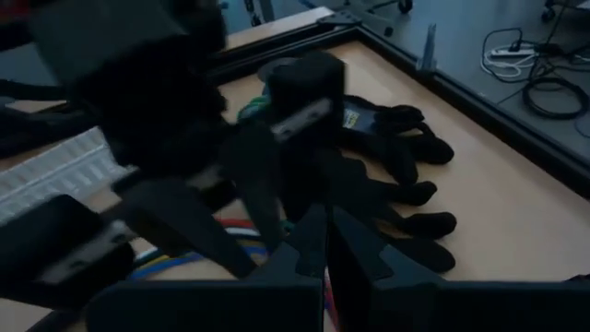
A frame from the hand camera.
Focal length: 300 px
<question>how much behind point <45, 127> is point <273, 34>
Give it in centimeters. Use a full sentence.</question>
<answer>Point <273, 34> is more remote from the camera than point <45, 127> by 15.7 centimeters.</answer>
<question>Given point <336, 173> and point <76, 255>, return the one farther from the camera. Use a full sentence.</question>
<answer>For point <336, 173> versus point <76, 255>, the deeper object is point <336, 173>.</answer>
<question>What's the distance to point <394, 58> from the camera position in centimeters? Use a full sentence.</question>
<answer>Point <394, 58> sits 43.9 centimeters from the camera.</answer>
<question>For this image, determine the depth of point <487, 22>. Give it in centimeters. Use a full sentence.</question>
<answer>The camera is separated from point <487, 22> by 212.8 centimeters.</answer>
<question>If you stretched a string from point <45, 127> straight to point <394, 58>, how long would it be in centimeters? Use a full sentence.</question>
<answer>Going straight from point <45, 127> to point <394, 58> covers 50.3 centimeters.</answer>
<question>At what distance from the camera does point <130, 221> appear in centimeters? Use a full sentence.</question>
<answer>Point <130, 221> sits 12.7 centimeters from the camera.</answer>
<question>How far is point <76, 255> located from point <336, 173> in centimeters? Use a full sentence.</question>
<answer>distance from point <76, 255> to point <336, 173> is roughly 18.8 centimeters</answer>
